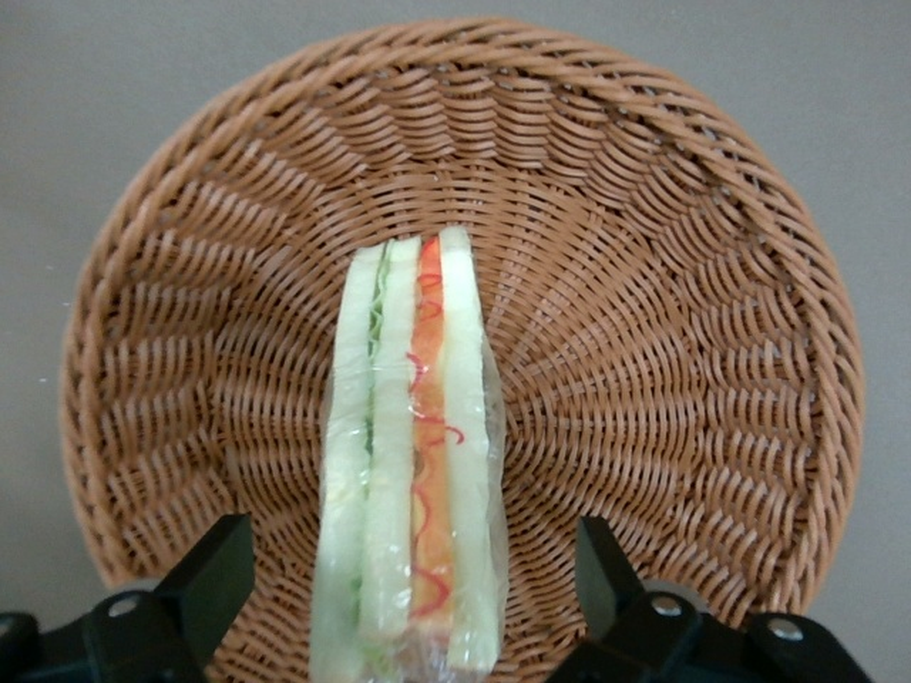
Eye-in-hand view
How much more forward travel do the fingers need to be level with the basket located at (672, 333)? Tell me briefly. -> Around 0.080 m to go.
What's the left-right separation from the fingertips to the basket? Tell me briefly. -> Should be 0.104 m to the right.
